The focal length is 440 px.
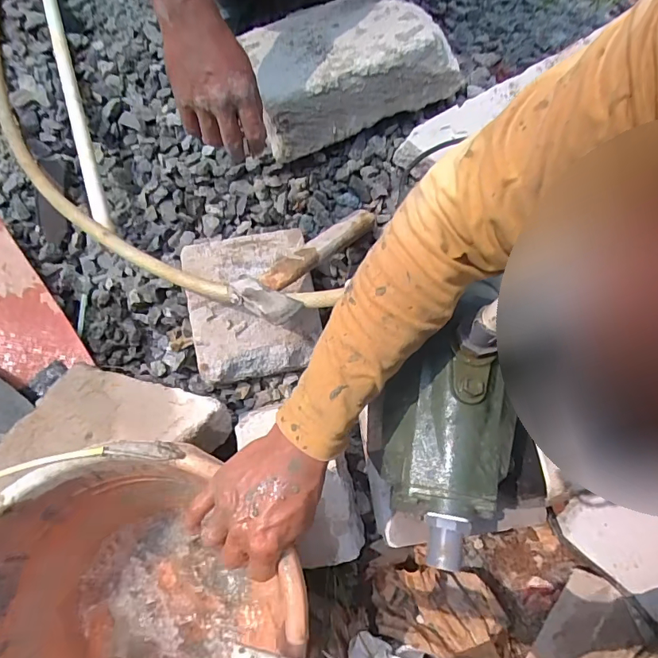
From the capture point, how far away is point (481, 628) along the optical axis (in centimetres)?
51.5

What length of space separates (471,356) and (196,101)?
1.206 ft

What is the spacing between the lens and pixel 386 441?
1.382 feet

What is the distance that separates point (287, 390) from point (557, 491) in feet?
1.214

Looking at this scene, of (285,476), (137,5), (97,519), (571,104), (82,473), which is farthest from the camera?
(137,5)

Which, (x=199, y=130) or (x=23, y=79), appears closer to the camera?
(x=199, y=130)

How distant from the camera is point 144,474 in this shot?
1.383 ft

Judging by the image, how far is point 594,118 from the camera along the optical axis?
22.4 centimetres

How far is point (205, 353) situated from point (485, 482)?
378 millimetres

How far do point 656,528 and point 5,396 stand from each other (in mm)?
859

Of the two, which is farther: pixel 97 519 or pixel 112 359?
pixel 112 359

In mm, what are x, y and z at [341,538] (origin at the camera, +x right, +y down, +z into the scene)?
(15, 248, 530)

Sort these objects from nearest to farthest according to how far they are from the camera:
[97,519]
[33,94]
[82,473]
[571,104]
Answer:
[571,104]
[82,473]
[97,519]
[33,94]

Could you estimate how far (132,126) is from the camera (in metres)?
0.715

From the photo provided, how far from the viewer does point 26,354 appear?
2.213 feet

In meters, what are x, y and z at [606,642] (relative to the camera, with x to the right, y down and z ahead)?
(0.316, 0.356, 0.499)

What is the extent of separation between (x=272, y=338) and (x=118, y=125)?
0.444m

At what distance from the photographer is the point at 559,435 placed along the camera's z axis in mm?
491

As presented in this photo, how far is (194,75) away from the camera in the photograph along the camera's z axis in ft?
1.455

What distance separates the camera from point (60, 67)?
71.3 centimetres

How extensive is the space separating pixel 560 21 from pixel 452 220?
0.927m

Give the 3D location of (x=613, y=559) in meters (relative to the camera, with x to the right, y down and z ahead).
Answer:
(0.346, 0.279, 0.531)

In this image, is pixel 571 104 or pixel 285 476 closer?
pixel 571 104
